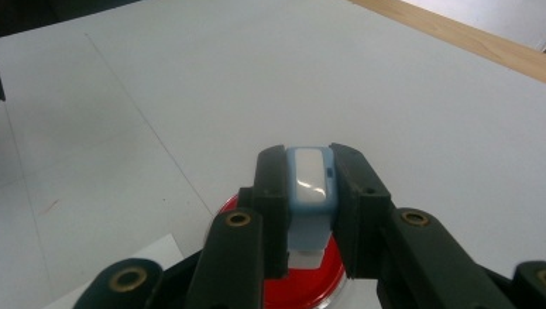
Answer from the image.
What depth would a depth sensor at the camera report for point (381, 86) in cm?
Roughly 27.3 cm
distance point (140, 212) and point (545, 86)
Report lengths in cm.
Roughly 34.4 cm
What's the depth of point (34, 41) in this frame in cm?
Roughly 35.3 cm
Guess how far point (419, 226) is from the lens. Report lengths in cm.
Roughly 6.7 cm
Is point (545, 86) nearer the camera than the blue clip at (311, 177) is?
No
